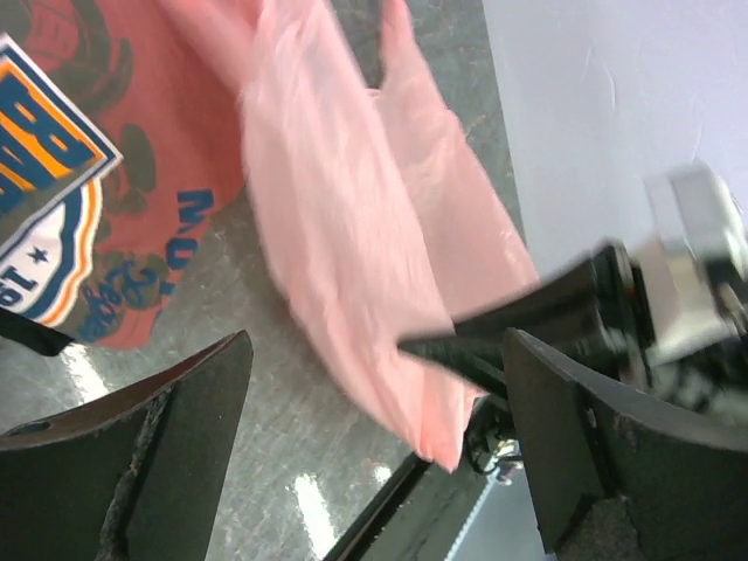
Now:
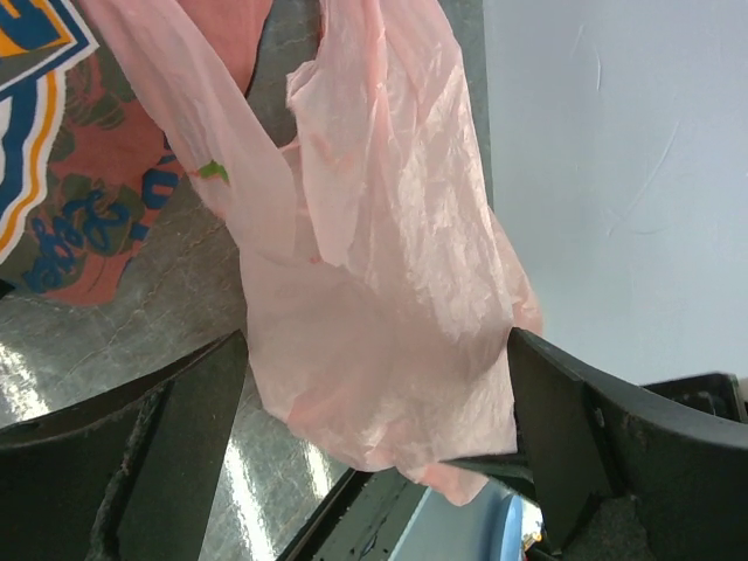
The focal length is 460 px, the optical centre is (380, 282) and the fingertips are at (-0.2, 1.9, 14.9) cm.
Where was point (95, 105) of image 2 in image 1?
[124, 199]
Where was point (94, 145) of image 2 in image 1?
[125, 228]
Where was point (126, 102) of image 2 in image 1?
[148, 192]
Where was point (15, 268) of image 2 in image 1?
[72, 324]
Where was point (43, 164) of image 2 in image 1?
[89, 246]
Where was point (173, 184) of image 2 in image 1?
[193, 247]
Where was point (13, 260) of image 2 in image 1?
[71, 319]
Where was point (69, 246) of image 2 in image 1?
[111, 304]
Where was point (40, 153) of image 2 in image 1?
[86, 239]
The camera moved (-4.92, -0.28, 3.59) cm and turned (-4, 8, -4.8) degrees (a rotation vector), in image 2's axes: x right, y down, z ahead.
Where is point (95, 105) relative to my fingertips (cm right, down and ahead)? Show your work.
In image 1: (124, 199)
Lens distortion: small
Corrected for the turn = (124, 199) rotated by (4, -8, 4.8) degrees = (37, 129)
Shift in x = 37 - 95 = -58 px
Pixels from centre = 37 - 380 = -343 px
Depth = (focal length · move right - pixels from centre · move ahead) / shift = (460 · (-4.92) - (-343) · 3.59) / (-58) = (-2263.2 - (-1231.37)) / (-58) = -1031.83 / (-58) = 17.8 cm
Right of the camera ≈ -11.2 cm
Down from the camera ≈ -6.9 cm
From the fingertips = (right, down, depth) - fingertips = (-11.2, -6.9, 17.8) - (-0.2, 1.9, 14.9) = (-11.0, -8.8, 2.9) cm
Between the fingers? no
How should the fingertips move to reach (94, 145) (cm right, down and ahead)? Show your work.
In image 1: (125, 228)
Lens distortion: small
Corrected for the turn = (125, 228) rotated by (4, -8, 4.8) degrees = (37, 162)
Shift in x = 37 - 94 = -57 px
Pixels from centre = 37 - 380 = -343 px
Depth = (focal length · move right - pixels from centre · move ahead) / shift = (460 · (-4.92) - (-343) · 3.59) / (-57) = (-2263.2 - (-1231.37)) / (-57) = -1031.83 / (-57) = 18.1 cm
Right of the camera ≈ -11.4 cm
Down from the camera ≈ -5.5 cm
From the fingertips = (right, down, depth) - fingertips = (-11.4, -5.5, 18.1) - (-0.2, 1.9, 14.9) = (-11.2, -7.4, 3.2) cm
Between the fingers? no
